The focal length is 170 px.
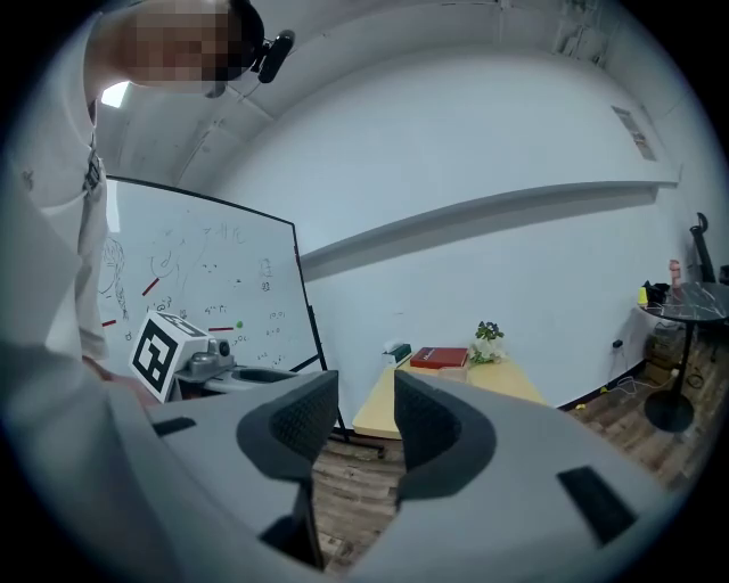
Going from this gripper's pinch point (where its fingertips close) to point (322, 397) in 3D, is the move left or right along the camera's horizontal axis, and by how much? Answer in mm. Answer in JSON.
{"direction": "left", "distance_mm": 18}

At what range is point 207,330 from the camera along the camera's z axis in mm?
497

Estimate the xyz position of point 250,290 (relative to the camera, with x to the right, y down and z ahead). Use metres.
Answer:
(-0.528, 0.009, 0.706)

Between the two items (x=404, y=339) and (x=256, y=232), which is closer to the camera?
(x=256, y=232)

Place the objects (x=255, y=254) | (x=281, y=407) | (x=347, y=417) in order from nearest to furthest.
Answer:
(x=281, y=407), (x=255, y=254), (x=347, y=417)

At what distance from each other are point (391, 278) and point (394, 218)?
0.349 metres

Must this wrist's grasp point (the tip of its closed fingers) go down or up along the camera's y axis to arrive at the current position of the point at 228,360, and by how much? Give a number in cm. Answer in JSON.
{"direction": "down", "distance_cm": 2.9}

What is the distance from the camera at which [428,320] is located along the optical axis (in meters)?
0.946

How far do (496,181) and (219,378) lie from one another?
1.132 meters

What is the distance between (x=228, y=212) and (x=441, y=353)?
4.047 ft

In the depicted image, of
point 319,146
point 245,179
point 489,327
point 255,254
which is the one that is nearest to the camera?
point 489,327

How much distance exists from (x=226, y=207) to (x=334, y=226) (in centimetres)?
58.1

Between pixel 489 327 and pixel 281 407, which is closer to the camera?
pixel 281 407

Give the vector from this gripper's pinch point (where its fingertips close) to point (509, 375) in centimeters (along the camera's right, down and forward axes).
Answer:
(54.7, 26.8, 38.1)

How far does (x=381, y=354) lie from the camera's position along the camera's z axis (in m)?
1.055

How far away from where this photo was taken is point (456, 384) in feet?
0.263

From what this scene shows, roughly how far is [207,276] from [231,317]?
191mm

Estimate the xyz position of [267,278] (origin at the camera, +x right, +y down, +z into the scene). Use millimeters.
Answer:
(-497, -54, 805)

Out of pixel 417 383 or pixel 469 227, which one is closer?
pixel 417 383

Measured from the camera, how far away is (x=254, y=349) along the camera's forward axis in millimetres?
660

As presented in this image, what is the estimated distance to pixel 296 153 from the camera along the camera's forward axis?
1.084 metres

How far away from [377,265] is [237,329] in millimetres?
807

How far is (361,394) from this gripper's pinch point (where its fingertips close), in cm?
122.8

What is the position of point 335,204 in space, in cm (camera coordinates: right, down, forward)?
(-17.7, -51.1, 96.7)

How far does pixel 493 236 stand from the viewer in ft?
2.625

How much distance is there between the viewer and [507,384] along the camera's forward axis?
1.465ft

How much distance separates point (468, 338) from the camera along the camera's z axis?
0.866 metres
